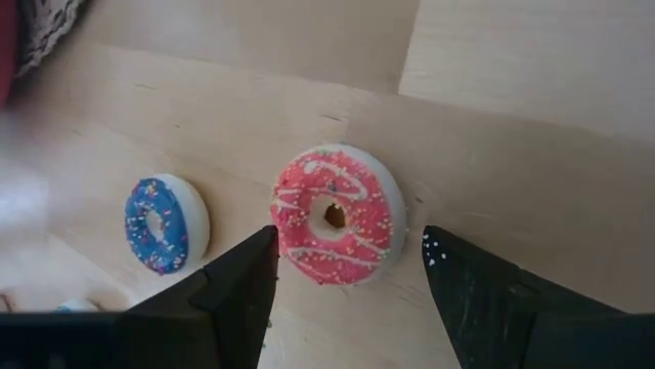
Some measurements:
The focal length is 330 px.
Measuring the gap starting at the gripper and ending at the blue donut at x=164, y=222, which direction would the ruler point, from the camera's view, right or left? left
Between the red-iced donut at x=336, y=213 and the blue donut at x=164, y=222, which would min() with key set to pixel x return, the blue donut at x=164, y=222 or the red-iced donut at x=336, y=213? the blue donut
